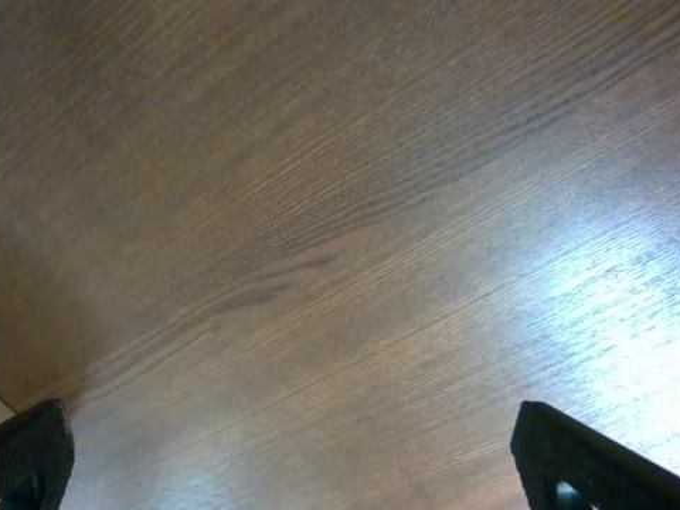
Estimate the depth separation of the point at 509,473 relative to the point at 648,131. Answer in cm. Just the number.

7.5

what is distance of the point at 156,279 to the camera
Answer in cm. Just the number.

31.6

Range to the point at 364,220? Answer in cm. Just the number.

30.0

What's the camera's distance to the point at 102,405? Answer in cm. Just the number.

34.9

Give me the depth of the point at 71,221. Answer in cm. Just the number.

30.4

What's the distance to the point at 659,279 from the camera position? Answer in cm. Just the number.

30.8

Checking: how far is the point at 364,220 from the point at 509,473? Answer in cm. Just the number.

22.3

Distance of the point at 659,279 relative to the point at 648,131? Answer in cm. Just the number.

9.4

